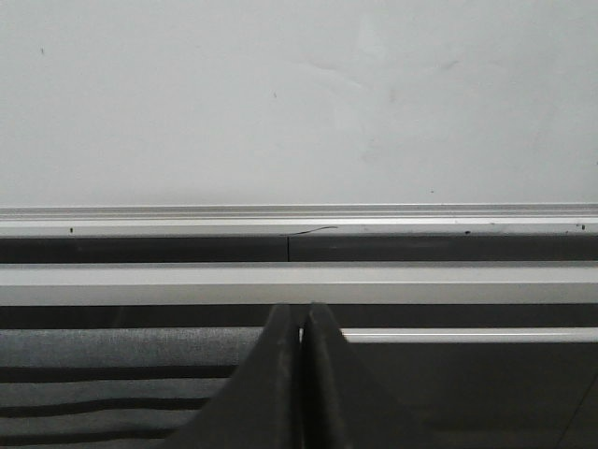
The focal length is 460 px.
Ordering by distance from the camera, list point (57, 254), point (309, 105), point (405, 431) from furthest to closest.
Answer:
point (57, 254)
point (309, 105)
point (405, 431)

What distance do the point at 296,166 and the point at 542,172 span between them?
0.129 metres

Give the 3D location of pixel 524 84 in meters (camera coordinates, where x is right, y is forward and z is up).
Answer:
(0.105, 0.218, 0.057)

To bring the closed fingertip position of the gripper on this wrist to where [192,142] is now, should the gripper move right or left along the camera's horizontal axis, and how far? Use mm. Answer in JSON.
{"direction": "left", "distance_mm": 55}

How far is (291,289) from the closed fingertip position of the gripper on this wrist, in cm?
17.6

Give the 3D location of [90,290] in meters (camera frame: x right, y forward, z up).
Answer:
(-0.131, 0.290, -0.053)

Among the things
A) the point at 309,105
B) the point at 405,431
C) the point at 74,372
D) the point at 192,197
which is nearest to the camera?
the point at 405,431

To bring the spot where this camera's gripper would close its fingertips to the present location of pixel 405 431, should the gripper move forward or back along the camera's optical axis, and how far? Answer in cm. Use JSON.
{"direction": "back", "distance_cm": 5.1}

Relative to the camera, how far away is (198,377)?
0.340 meters

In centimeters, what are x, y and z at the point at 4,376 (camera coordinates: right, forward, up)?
(-21.4, 33.7, -12.4)

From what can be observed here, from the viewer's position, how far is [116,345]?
12.76 inches

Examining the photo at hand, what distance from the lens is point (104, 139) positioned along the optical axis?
9.27 inches

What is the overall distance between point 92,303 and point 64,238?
2.01 inches

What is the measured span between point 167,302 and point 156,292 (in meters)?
0.011

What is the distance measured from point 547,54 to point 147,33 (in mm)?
179

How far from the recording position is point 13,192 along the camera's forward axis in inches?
9.99

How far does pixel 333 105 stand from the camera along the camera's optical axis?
0.736 feet

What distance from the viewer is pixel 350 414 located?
0.069 m

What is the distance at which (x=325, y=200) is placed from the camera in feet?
0.843

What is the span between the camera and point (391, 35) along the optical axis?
206mm

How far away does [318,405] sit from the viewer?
0.079 m

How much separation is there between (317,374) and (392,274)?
212mm

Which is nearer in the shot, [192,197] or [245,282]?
[192,197]

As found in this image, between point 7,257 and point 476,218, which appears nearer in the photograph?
point 476,218

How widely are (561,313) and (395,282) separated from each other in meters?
0.121

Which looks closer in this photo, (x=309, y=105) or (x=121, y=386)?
(x=309, y=105)

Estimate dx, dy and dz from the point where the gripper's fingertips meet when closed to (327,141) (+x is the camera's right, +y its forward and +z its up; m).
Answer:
(0.015, 0.119, 0.066)
